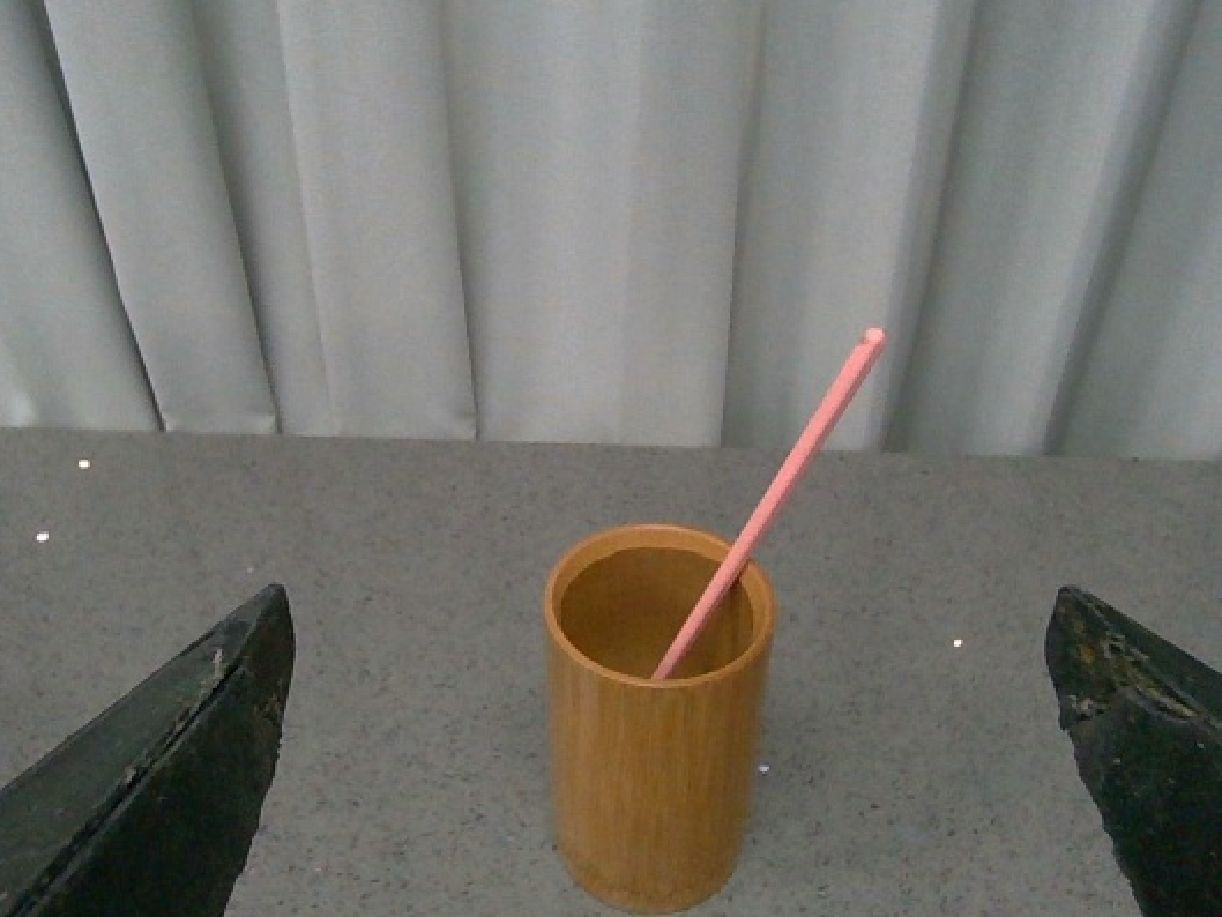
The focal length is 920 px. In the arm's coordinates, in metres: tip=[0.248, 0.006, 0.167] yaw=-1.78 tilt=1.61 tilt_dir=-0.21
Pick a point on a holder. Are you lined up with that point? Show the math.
Holder: at (657, 712)
Spot straight below the gripper: below the image
Gap right in the image: about 0.013 m
Gap up in the image: about 0.133 m
Image right, in the arm's axes = (cos(yaw), sin(yaw)) = (cos(-1.78), sin(-1.78)) = (-0.208, -0.978)
Image up, in the arm's axes = (-sin(yaw), cos(yaw)) = (0.978, -0.208)
Move = gap right * image right + gap up * image up = 0.013 * (-0.208, -0.978) + 0.133 * (0.978, -0.208) = (0.127, -0.040) m
Target = tip + move = (0.248, 0.006) + (0.127, -0.040) = (0.375, -0.034) m
Distance to move = sqrt(0.127^2 + (-0.040)^2) = 0.133 m
Lined up (within 0.02 m)? 0.133 >= 0.02, so no
